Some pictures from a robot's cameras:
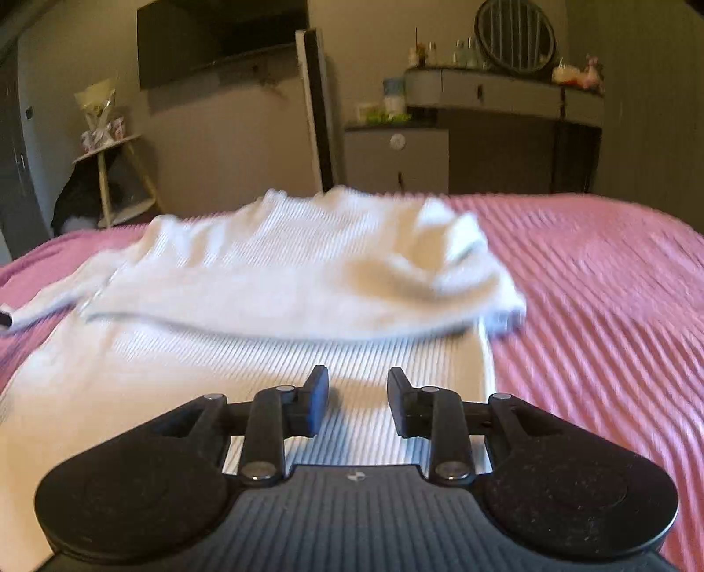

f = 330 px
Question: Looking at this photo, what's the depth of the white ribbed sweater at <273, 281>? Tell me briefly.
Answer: About 24.3 cm from the camera.

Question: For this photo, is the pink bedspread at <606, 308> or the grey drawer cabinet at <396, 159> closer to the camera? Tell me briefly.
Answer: The pink bedspread is the nearer one.

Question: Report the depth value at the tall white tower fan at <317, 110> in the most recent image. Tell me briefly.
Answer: Roughly 122.8 cm from the viewpoint.

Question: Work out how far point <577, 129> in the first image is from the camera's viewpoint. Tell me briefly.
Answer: 118.3 cm or so.

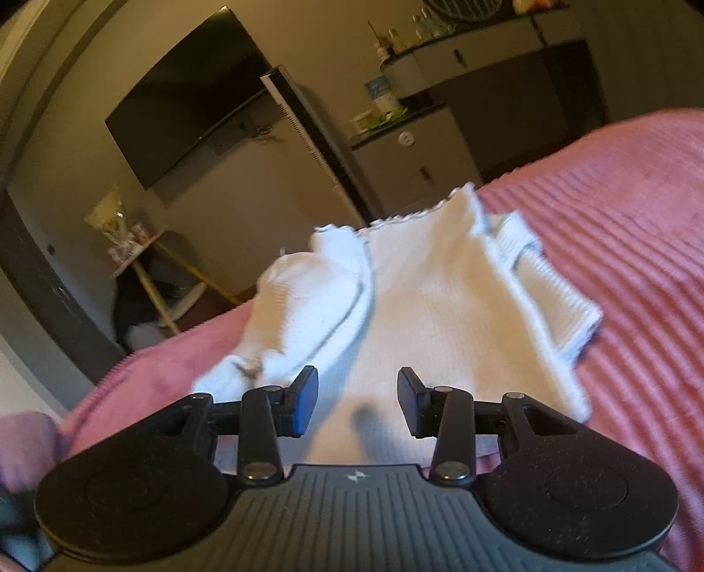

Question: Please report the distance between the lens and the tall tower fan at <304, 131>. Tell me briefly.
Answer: That's 124.3 cm.

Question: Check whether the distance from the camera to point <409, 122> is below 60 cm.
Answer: no

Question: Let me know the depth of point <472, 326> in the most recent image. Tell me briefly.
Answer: About 18.9 cm.

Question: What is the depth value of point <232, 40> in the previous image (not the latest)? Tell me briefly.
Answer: Close to 117.0 cm.

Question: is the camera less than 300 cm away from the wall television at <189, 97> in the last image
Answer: yes

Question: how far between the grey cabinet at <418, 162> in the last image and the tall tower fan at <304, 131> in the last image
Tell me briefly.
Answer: approx 50.3 cm

